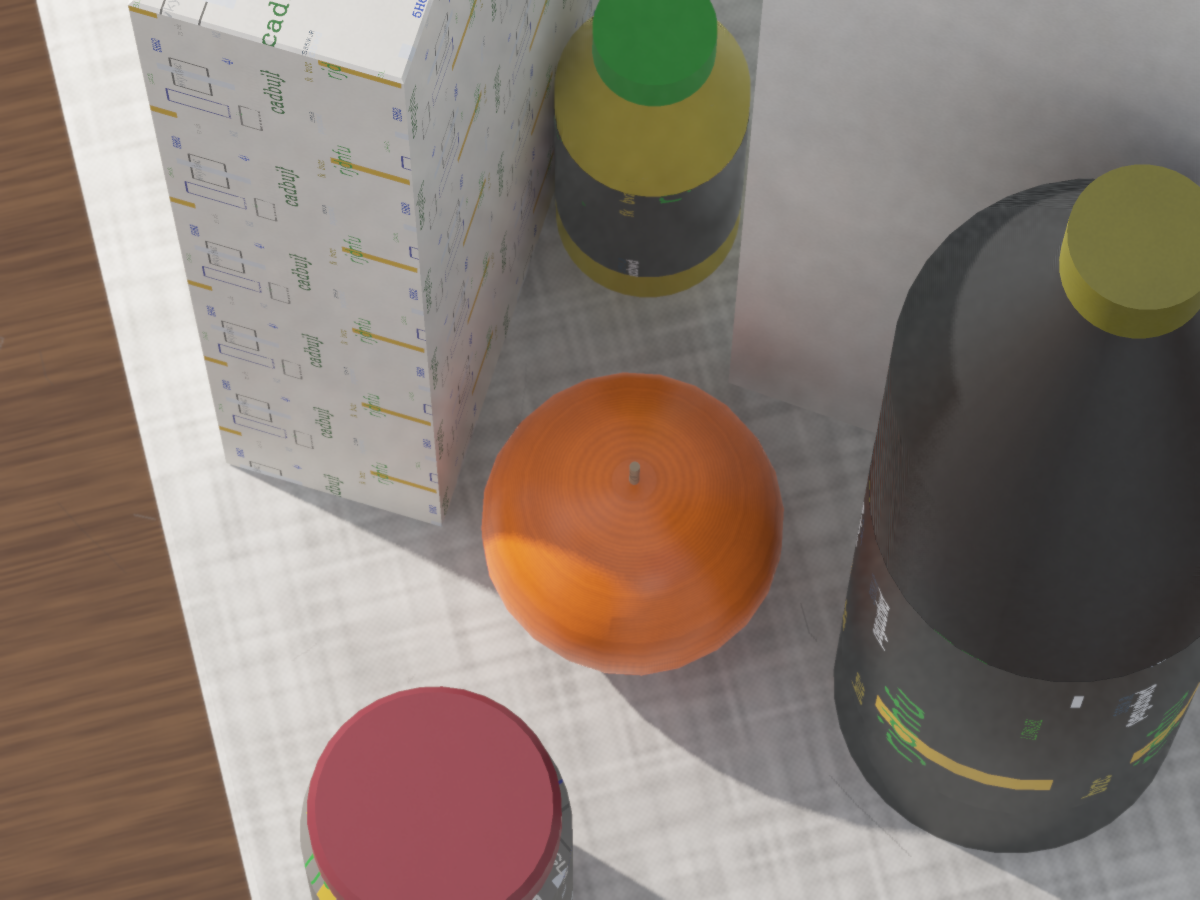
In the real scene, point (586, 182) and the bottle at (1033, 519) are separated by 0.247 meters, point to point.
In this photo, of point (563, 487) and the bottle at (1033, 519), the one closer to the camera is the bottle at (1033, 519).
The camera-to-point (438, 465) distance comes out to 1.181 meters.
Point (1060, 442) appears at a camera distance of 0.956 meters.
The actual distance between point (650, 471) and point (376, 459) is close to 0.075 meters.
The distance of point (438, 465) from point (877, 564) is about 0.152 meters.
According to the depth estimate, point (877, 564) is 1.070 meters from the camera.
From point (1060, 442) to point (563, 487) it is 0.227 meters.
